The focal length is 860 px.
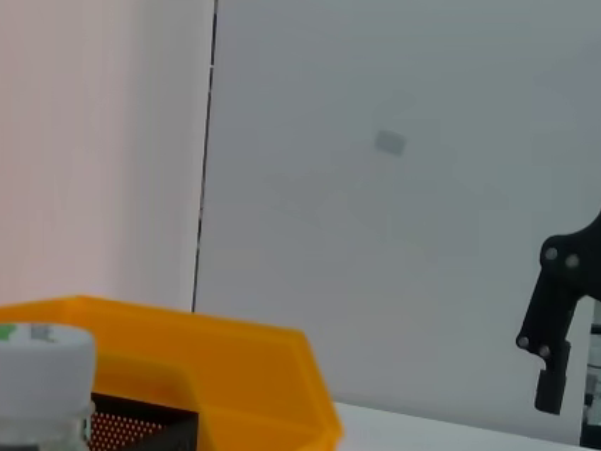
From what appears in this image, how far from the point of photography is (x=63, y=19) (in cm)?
68.9

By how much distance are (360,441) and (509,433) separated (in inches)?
6.29

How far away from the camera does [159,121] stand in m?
0.81

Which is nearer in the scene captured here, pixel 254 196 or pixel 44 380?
pixel 44 380

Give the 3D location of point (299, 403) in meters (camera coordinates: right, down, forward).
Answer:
(0.000, 0.112, 0.540)

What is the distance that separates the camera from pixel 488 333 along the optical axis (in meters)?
0.80

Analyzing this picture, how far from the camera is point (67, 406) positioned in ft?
0.67

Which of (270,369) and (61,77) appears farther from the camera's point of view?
(61,77)

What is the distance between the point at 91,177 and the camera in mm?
736

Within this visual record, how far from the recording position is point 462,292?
80.4cm

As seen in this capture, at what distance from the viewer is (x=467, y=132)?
795 mm

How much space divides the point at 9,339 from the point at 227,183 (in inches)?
26.34

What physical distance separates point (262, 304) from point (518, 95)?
31.8 centimetres

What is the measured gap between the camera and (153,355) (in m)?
0.58

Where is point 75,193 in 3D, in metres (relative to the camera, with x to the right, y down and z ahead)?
(-0.184, -0.026, 0.722)

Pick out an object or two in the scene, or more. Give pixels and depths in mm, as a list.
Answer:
- yellow bin (248, 419): 552 mm

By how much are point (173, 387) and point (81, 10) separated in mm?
391

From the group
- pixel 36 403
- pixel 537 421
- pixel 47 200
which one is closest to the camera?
pixel 36 403
